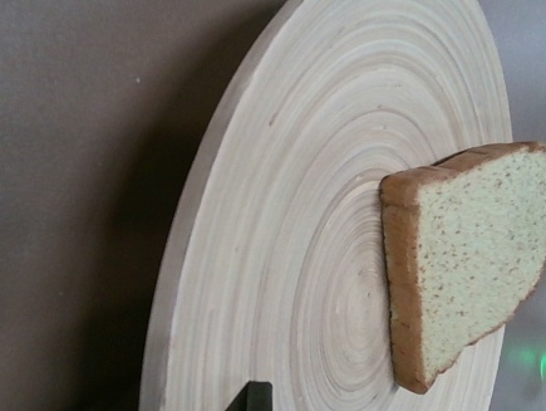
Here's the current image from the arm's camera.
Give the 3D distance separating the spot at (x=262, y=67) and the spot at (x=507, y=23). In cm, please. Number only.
39.9
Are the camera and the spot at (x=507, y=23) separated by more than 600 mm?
nope
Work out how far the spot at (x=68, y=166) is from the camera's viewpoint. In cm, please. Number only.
11.9
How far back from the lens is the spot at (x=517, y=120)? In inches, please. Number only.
19.4
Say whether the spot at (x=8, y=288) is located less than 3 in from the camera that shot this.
nope
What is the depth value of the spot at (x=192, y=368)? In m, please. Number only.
0.109
